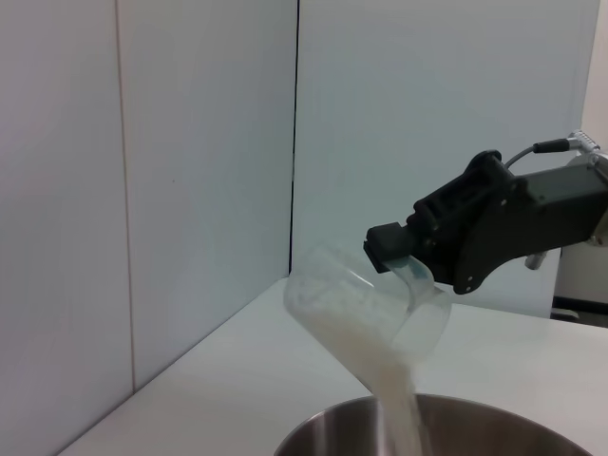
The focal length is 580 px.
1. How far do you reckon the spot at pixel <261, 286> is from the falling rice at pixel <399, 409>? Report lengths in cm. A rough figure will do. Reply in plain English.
The real-world distance between the spot at pixel <261, 286> and the falling rice at pixel <399, 409> is approximately 48 cm.
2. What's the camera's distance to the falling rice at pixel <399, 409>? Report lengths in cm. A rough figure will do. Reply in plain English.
The falling rice at pixel <399, 409> has a depth from the camera of 42 cm.
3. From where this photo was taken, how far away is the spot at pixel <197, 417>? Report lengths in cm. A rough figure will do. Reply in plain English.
In camera coordinates, the spot at pixel <197, 417> has a depth of 56 cm.
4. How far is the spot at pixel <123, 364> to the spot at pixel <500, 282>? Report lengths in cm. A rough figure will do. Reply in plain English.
The Euclidean distance from the spot at pixel <123, 364> to the spot at pixel <500, 282> measures 53 cm.
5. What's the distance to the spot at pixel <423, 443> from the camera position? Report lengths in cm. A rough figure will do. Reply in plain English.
In camera coordinates, the spot at pixel <423, 443> has a depth of 42 cm.
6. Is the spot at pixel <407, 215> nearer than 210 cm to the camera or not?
Yes.
